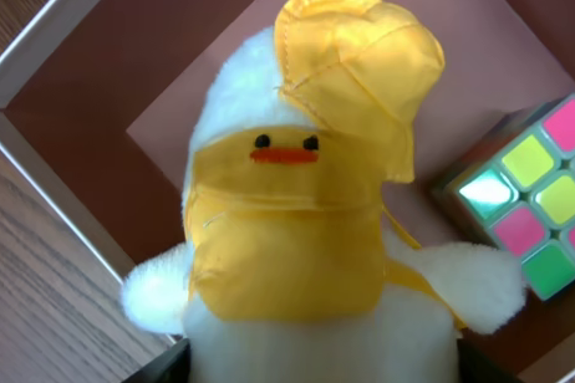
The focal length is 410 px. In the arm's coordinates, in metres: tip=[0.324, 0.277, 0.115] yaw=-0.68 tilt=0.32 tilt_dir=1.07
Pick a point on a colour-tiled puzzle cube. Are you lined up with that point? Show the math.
Colour-tiled puzzle cube: at (548, 192)
Spot straight below the gripper: (318, 362)
Error right in the image: about 0.081 m
Error up in the image: about 0.038 m
Image right, in the arm's axes = (cos(yaw), sin(yaw)) = (cos(-0.68), sin(-0.68)) = (0.778, -0.629)
Image up, in the arm's axes = (-sin(yaw), cos(yaw)) = (0.629, 0.778)
Move = error right * image right + error up * image up = 0.081 * (0.778, -0.629) + 0.038 * (0.629, 0.778) = (0.087, -0.021) m
New position = tip + move = (0.324, 0.277) + (0.087, -0.021) = (0.411, 0.256) m
Length of the move = sqrt(0.087^2 + (-0.021)^2) = 0.089 m
Lined up (within 0.02 m)? 0.089 >= 0.02, so no
